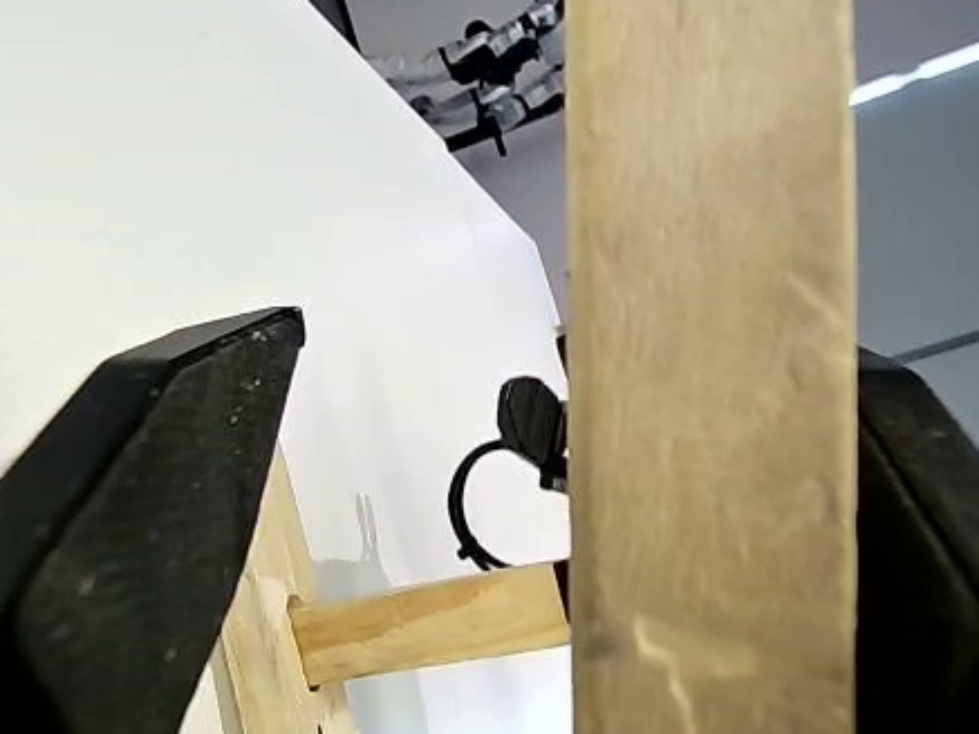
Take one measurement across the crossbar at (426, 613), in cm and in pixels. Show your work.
True size: about 2.9 cm
Endpoints: (423, 585), (434, 667)
Size in the image = sqrt((434 - 423)^2 + (667 - 585)^2) = 83 px
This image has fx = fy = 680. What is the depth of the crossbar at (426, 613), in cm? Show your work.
Distance = focal length * true size / size in the image = 680 * 2.9 / 83 = 23.8 cm
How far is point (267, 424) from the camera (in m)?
0.089
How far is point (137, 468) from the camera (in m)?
0.062
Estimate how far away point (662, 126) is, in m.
0.060
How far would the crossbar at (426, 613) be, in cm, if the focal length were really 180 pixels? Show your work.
Distance = focal length * true size / size in the image = 180 * 2.9 / 83 = 6.3 cm
